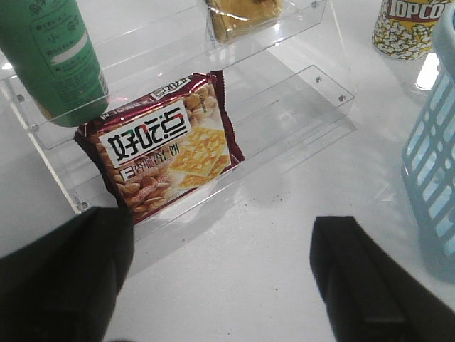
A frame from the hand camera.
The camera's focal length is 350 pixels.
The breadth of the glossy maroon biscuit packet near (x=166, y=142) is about 5.3 in.
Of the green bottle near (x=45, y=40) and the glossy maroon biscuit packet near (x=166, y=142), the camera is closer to the green bottle.
